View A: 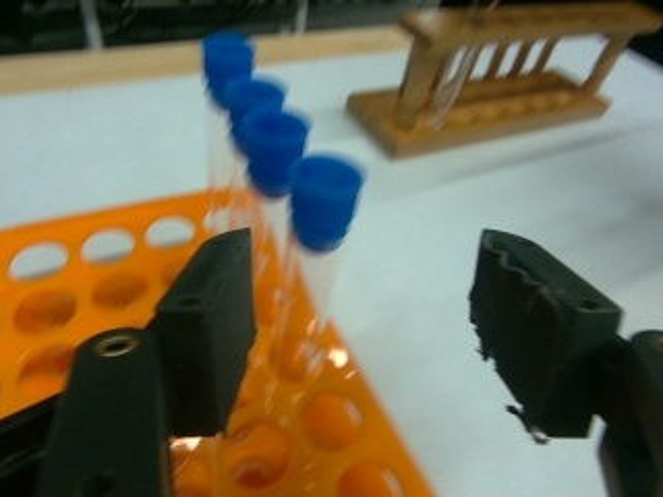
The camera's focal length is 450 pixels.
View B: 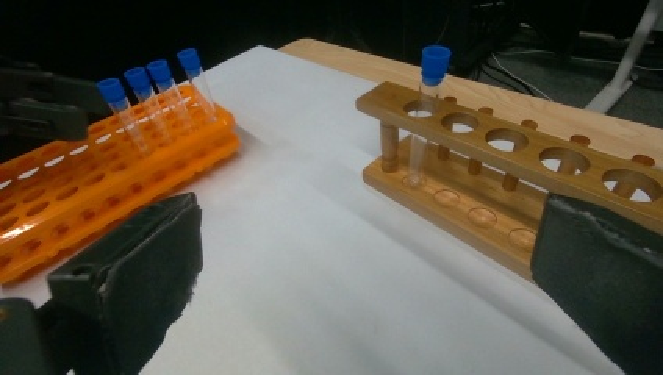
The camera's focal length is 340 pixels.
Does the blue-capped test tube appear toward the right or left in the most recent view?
left
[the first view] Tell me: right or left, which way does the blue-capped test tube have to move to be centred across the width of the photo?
right
